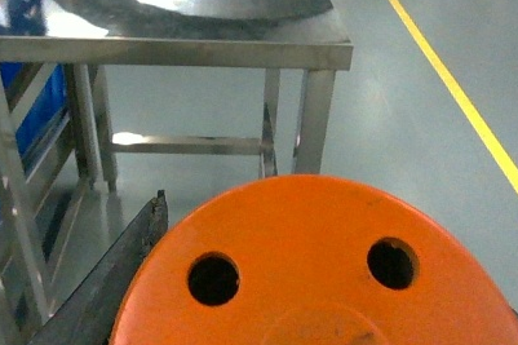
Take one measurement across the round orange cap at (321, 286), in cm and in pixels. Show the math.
Real size ~ 4.9 cm
Edge pixels: (131, 286), (495, 286)
Size in the image = 495 - 131 = 364 px
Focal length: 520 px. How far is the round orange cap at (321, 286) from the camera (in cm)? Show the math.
Distance from the camera = focal length * real size / size in the image = 520 * 4.9 / 364 = 7.0 cm
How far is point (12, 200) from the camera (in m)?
0.842
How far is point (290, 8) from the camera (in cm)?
80.4
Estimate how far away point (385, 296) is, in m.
0.067
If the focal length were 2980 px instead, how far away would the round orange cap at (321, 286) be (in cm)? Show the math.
Distance from the camera = focal length * real size / size in the image = 2980 * 4.9 / 364 = 40.1 cm
